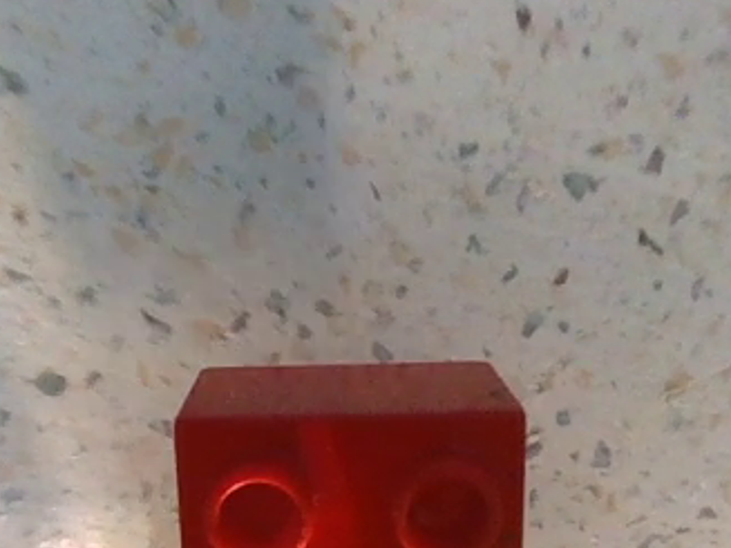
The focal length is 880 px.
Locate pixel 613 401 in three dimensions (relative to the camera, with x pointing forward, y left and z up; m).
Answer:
(0.116, -0.033, -0.017)

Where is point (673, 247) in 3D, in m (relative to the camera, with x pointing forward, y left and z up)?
(0.114, -0.039, 0.003)

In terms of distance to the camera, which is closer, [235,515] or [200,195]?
[235,515]

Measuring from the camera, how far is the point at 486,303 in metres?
0.11

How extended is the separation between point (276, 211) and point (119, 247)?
20 mm

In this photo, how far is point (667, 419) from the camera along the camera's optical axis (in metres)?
0.12

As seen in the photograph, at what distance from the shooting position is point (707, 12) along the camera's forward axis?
0.361ft

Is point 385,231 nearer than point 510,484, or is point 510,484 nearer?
point 510,484

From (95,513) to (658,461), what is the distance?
0.08 metres

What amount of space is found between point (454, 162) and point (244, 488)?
0.05 meters

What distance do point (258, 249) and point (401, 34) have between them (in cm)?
3.1

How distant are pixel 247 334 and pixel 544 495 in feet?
0.15

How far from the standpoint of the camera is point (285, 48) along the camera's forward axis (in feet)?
0.35

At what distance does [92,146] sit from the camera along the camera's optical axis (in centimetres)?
10.6

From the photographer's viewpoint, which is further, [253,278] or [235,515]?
[253,278]

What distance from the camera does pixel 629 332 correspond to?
0.12 m

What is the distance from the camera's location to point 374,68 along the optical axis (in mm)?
107

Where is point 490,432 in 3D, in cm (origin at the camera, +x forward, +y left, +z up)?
(7.7, -1.1, -1.4)

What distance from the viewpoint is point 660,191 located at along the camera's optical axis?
11.2cm

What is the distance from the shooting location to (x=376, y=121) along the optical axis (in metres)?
0.11
